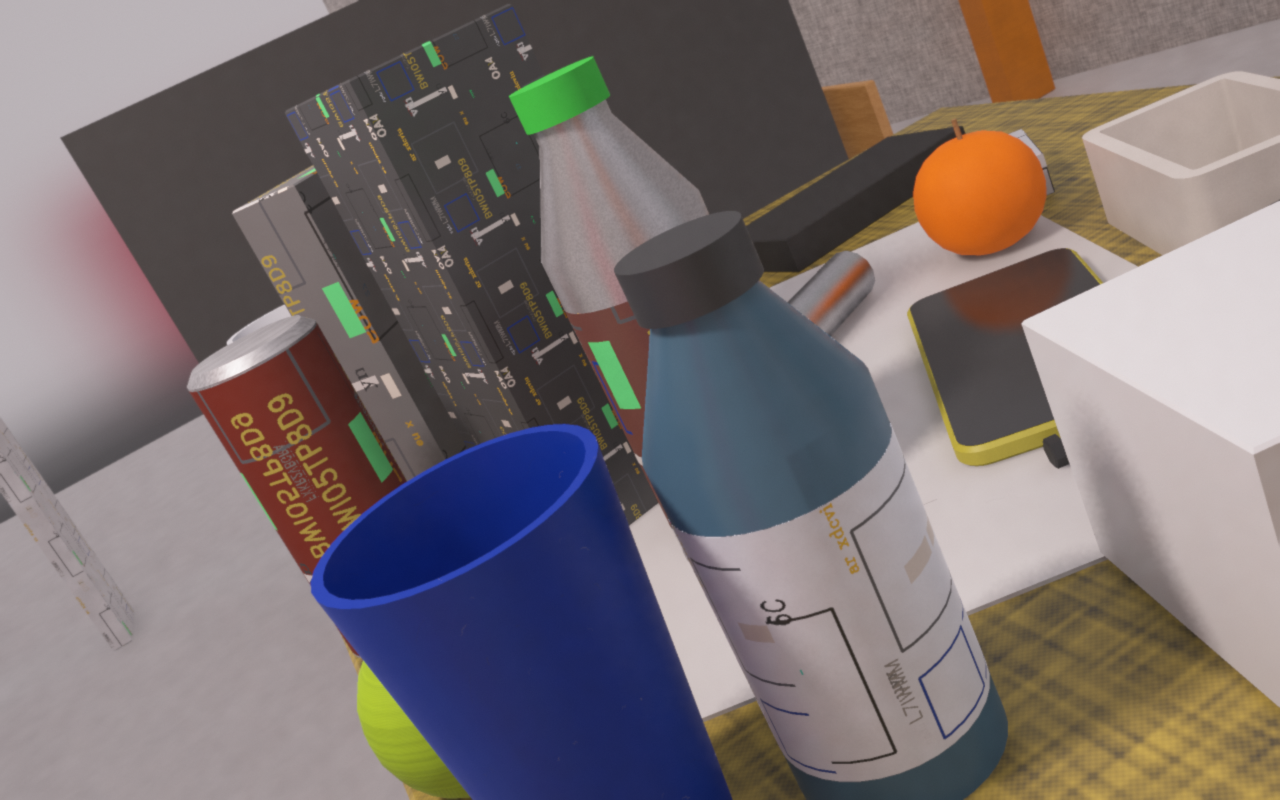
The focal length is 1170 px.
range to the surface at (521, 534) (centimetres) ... 23.4
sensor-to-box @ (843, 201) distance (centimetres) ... 70.3
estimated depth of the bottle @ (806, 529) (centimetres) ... 24.7
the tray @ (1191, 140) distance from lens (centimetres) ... 54.1
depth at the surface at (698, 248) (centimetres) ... 24.1
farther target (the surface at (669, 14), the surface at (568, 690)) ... surface at (669, 14)
